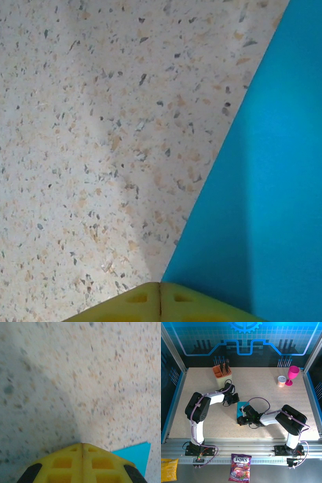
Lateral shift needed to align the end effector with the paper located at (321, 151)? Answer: 3.5 cm to the right
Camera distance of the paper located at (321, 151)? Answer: 6.7 cm
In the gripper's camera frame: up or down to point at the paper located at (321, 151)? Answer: up
